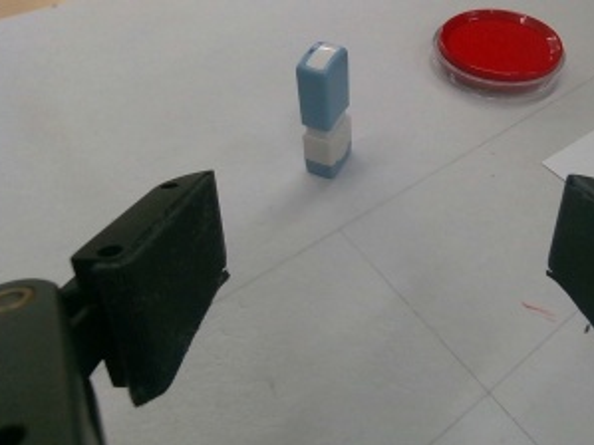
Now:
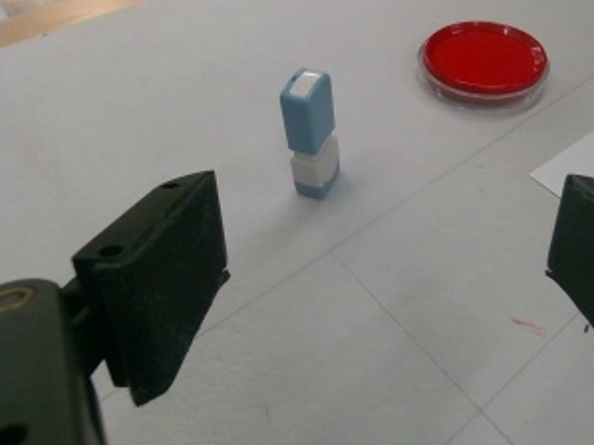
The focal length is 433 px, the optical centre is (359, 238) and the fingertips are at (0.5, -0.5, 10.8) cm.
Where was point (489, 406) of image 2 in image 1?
[497, 388]
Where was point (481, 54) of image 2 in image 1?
[497, 42]
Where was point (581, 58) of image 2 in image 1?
out of view
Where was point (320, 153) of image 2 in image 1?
[334, 130]
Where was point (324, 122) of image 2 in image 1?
[340, 97]
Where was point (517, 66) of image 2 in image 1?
[533, 55]
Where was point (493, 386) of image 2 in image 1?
[502, 368]
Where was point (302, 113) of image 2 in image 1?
[319, 86]
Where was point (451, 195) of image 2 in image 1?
[463, 179]
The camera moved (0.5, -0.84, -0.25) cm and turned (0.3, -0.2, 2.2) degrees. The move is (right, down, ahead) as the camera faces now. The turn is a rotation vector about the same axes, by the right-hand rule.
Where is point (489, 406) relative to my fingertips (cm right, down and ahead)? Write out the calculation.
In image 1: (497, 388)
Lens distortion: small
Without the rotation = (497, 388) rotated by (-0.3, 0.2, -2.2) degrees = (505, 385)
Parallax in y = 385 - 406 = -21 px
Pixels from centre = 385 - 238 = 147 px
Depth = (focal length · move down - pixels from centre · move ahead) / parallax = (433 · (-0.84) - 147 · (-0.25)) / (-21) = (-363.72 - (-36.75)) / (-21) = -326.97 / (-21) = 15.6 cm
Right of the camera = (x - centre x) · depth / focal length = (489 - 359) · 15.6 / 433 = 4.7 cm
Down from the camera = (y - centre y) · depth / focal length = (406 - 238) · 15.6 / 433 = 6.1 cm
Offset = (right, down, depth) - fingertips = (4.7, 6.1, 15.6) - (0.5, -0.5, 10.8) = (4.2, 6.6, 4.8) cm
Between the fingers? no
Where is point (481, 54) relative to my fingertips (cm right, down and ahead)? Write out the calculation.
In image 1: (497, 42)
Lens distortion: small
Without the rotation = (497, 42) rotated by (-0.3, 0.2, -2.2) degrees = (491, 39)
Parallax in y = 39 - 54 = -15 px
Pixels from centre = 39 - 238 = -199 px
Depth = (focal length · move down - pixels from centre · move ahead) / parallax = (433 · (-0.84) - (-199) · (-0.25)) / (-15) = (-363.72 - 49.75) / (-15) = -413.47 / (-15) = 27.6 cm
Right of the camera = (x - centre x) · depth / focal length = (481 - 359) · 27.6 / 433 = 7.8 cm
Down from the camera = (y - centre y) · depth / focal length = (54 - 238) · 27.6 / 433 = -11.7 cm
Offset = (right, down, depth) - fingertips = (7.8, -11.7, 27.6) - (0.5, -0.5, 10.8) = (7.3, -11.2, 16.8) cm
Between the fingers? no
